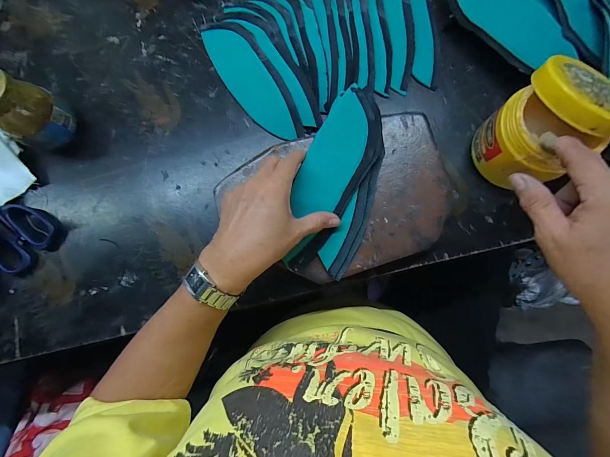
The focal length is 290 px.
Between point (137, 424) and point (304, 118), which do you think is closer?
point (137, 424)

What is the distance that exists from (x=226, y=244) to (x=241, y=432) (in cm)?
14.0

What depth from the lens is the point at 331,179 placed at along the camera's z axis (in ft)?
1.05

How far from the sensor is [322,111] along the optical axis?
14.54 inches

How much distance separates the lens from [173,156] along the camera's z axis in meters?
0.38

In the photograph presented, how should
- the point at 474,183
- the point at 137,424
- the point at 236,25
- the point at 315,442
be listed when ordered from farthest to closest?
the point at 236,25
the point at 474,183
the point at 137,424
the point at 315,442

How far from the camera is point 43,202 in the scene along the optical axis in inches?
14.86

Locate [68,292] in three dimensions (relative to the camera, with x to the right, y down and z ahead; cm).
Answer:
(-29.8, 8.0, 35.9)

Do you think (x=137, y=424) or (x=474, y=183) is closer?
(x=137, y=424)

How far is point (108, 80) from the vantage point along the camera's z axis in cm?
39.8

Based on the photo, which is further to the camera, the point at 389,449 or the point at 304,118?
the point at 304,118

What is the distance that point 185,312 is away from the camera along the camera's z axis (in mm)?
258

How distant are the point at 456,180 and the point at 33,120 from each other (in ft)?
1.66

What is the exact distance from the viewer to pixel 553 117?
261 mm

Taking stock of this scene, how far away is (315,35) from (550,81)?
10.54 inches

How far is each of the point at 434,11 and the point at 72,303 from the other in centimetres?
60.7

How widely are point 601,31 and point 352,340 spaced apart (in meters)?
0.43

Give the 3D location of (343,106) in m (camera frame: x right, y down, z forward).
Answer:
(0.045, -0.144, 0.335)

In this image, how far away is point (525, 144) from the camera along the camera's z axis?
0.892 feet

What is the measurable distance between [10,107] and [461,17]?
535mm

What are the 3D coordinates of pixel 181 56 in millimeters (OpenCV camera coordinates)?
(-173, -240, 398)

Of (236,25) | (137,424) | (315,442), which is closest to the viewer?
(315,442)

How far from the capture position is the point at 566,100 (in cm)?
24.6
